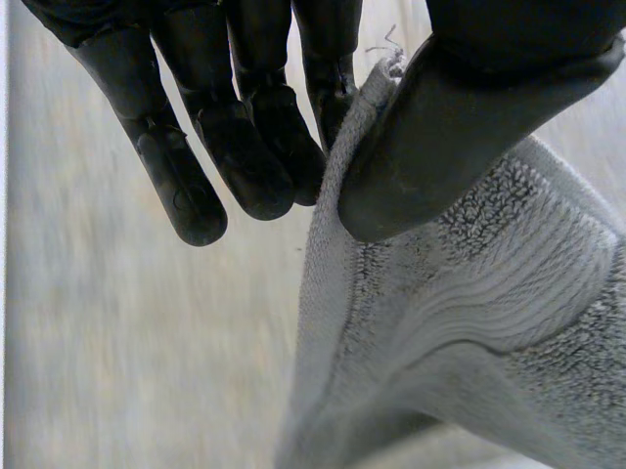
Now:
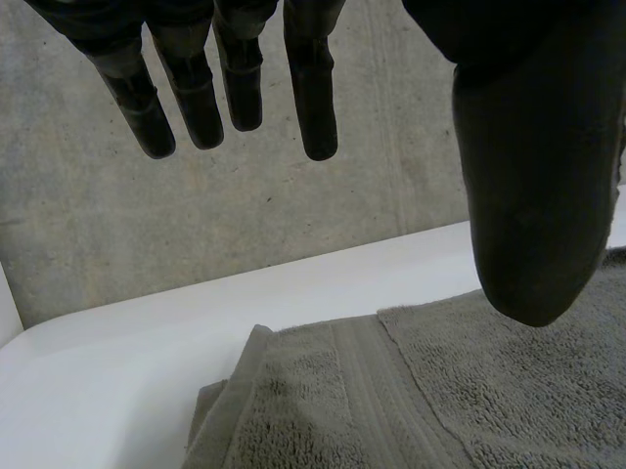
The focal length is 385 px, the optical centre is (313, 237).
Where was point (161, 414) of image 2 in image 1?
out of view
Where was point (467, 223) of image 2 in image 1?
hidden
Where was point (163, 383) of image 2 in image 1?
out of view
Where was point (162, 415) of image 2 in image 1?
out of view
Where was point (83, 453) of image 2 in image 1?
out of view
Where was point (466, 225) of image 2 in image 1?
hidden
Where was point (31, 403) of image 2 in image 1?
out of view
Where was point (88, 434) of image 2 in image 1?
out of view
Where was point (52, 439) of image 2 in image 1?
out of view
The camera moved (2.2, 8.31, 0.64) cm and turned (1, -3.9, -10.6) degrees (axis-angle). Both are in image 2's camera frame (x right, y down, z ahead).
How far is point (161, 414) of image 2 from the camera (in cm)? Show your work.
Match in image 1: out of view, so can't triangulate
Depth ≈ 25.8 cm
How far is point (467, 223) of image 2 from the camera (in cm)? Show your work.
Match in image 1: hidden, so can't triangulate
Depth ≈ 64.0 cm
